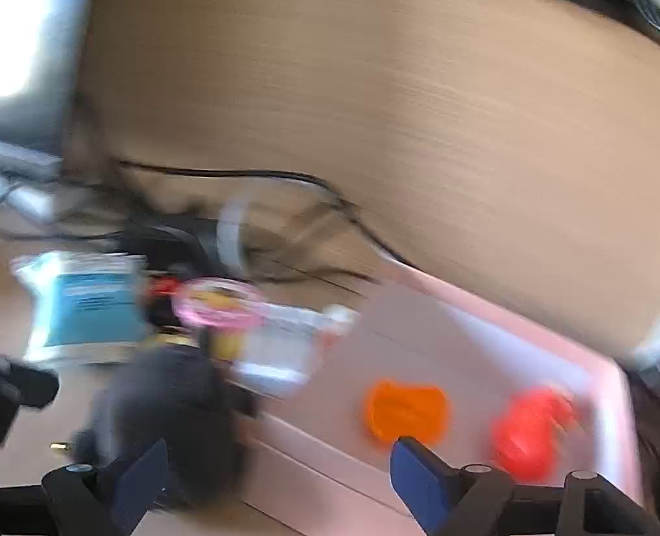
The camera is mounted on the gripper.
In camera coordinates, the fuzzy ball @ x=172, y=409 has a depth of 0.18 m.
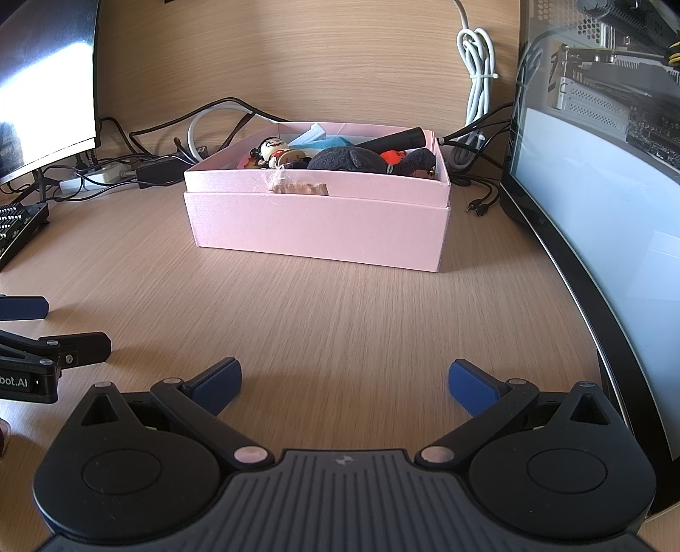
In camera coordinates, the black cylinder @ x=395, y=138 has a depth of 0.28 m.
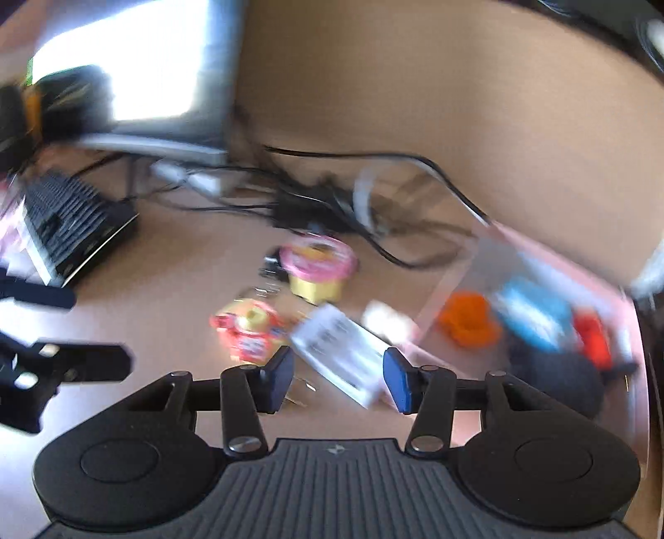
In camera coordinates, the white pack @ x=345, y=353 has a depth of 0.21 m.
